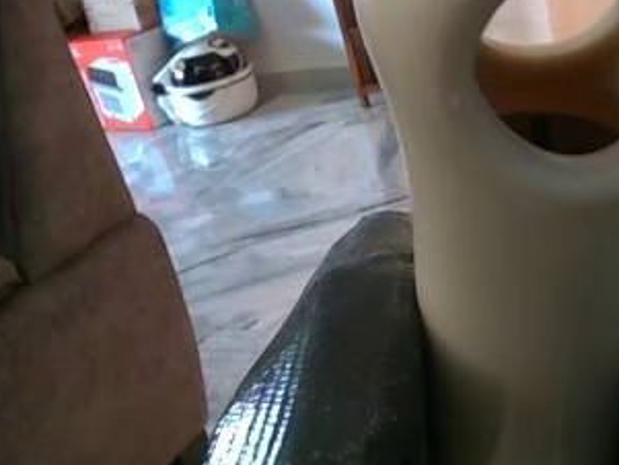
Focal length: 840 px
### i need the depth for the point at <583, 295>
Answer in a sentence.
The distance from the camera to the point at <583, 295> is 6.3 centimetres.

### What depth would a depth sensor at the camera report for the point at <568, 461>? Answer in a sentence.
The range from the camera to the point at <568, 461> is 7.5 centimetres.

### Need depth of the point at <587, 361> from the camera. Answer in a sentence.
The camera sees the point at <587, 361> at a depth of 6.7 centimetres.

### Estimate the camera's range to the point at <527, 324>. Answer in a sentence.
From where the picture was taken, the point at <527, 324> is about 6.5 centimetres away.

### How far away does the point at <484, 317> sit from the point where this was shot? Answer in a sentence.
From the viewpoint of this photo, the point at <484, 317> is 6.7 centimetres away.

